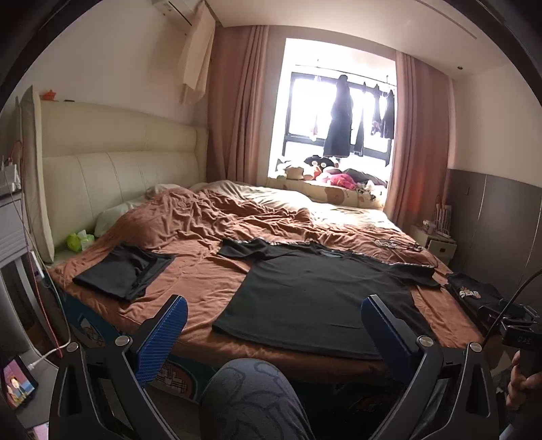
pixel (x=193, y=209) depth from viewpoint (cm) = 99.8
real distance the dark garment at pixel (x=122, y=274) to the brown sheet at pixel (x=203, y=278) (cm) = 25.6
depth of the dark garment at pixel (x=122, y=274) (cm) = 48.6
